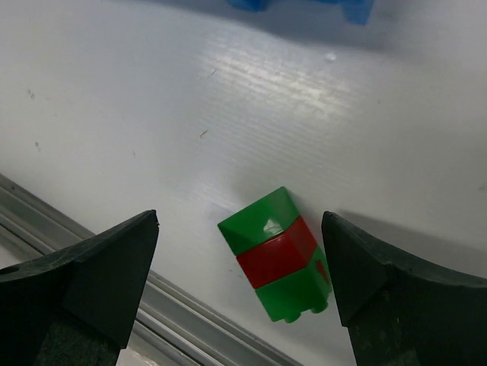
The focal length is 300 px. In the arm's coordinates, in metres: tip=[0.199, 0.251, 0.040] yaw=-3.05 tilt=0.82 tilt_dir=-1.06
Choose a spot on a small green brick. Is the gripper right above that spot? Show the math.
Small green brick: pixel (262, 220)
Where the gripper would land: (238, 219)
Error right in the picture ≈ 0.013 m
Error up in the picture ≈ 0.001 m
Picture right, in the arm's axes = (cos(yaw), sin(yaw)) = (cos(-3.05), sin(-3.05)) = (-0.996, -0.091)
Picture up, in the arm's axes = (-sin(yaw), cos(yaw)) = (0.091, -0.996)
Move = error right · picture right + error up · picture up = 0.013 · (-0.996, -0.091) + 0.001 · (0.091, -0.996) = (-0.013, -0.002) m
Target = tip + move = (0.199, 0.251) + (-0.013, -0.002) = (0.186, 0.249) m
Length of the move = √((-0.013)² + (-0.002)²) = 0.013 m
Lined up (within 0.02 m)? 0.013 < 0.02, so yes
